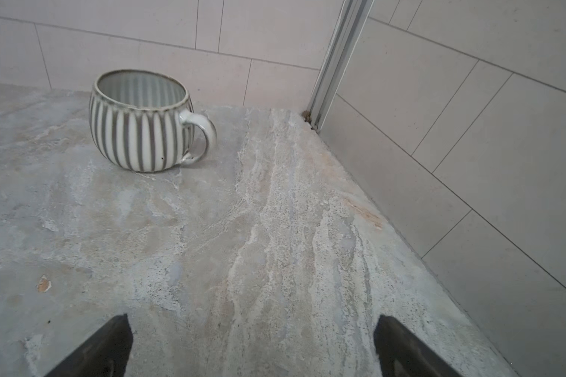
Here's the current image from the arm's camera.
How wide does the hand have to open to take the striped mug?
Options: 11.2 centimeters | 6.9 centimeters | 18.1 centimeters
11.2 centimeters
